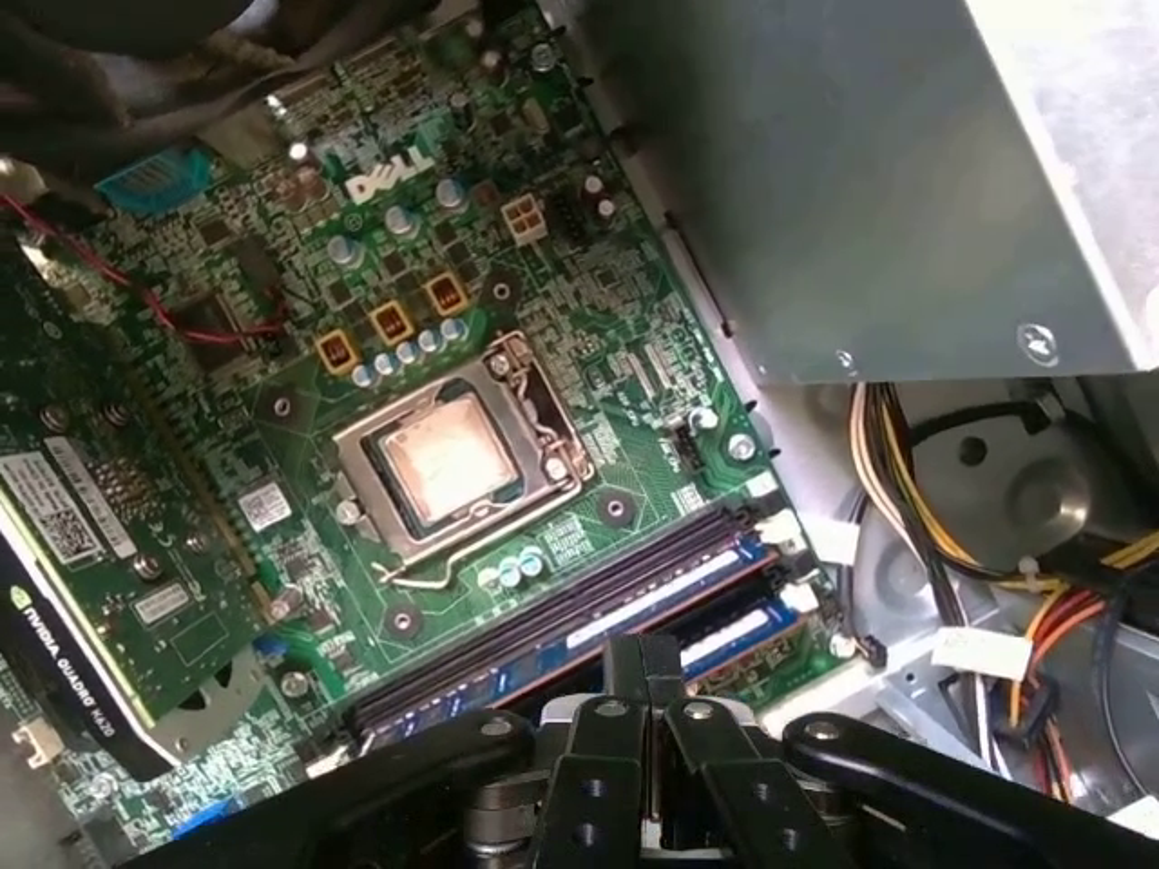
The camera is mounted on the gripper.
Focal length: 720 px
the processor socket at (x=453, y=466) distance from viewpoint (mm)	214
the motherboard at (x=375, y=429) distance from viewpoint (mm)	214
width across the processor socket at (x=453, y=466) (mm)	69
